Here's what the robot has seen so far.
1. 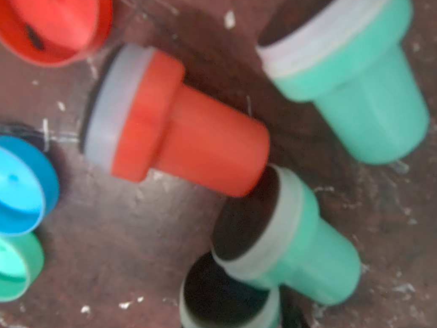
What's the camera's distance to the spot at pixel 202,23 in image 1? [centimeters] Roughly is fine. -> It's roughly 7 centimeters from the lens.
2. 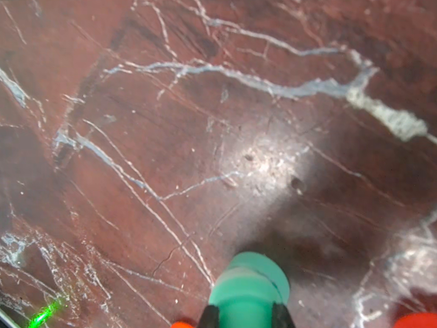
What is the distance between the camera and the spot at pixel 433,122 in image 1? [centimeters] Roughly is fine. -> That's 7 centimeters.
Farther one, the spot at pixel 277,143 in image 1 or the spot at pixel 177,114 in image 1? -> The farther one is the spot at pixel 277,143 in image 1.
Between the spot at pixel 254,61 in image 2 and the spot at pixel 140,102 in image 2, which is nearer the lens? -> The spot at pixel 254,61 in image 2 is the nearer one.
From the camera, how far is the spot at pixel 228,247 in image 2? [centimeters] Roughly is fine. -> It's roughly 11 centimeters from the lens.
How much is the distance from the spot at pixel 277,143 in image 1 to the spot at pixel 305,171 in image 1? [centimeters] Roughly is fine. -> Around 1 centimeter.
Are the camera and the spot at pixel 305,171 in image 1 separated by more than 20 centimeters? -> no
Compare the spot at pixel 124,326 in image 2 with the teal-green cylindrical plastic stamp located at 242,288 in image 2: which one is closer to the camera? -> The teal-green cylindrical plastic stamp located at 242,288 in image 2, it seems.
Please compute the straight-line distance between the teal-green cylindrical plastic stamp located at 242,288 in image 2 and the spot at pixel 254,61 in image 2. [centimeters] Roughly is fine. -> Looks like 7 centimeters.
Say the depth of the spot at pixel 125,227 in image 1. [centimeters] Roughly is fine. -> Looks like 9 centimeters.
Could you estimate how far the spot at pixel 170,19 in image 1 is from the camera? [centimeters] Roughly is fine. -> Around 7 centimeters.
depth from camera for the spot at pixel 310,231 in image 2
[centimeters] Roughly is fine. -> 9 centimeters or so.
